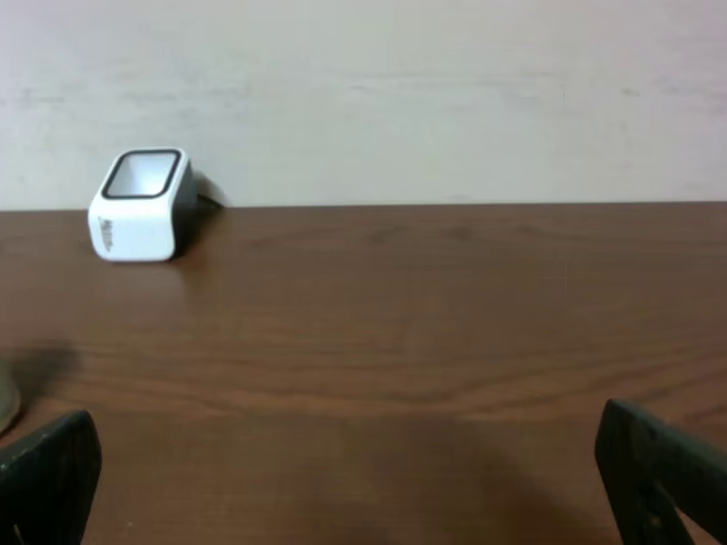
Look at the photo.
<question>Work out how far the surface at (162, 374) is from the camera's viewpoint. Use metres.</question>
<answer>Approximately 0.354 metres.</answer>
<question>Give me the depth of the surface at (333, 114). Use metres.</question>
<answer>Approximately 0.557 metres.</answer>
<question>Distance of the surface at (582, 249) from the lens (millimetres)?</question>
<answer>Approximately 502 millimetres.</answer>
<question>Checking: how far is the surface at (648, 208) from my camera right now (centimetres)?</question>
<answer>Approximately 58.0 centimetres.</answer>
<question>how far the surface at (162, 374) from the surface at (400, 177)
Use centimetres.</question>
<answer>Approximately 35.9 centimetres.</answer>
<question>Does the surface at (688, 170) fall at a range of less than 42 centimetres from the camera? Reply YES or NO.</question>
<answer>NO.</answer>
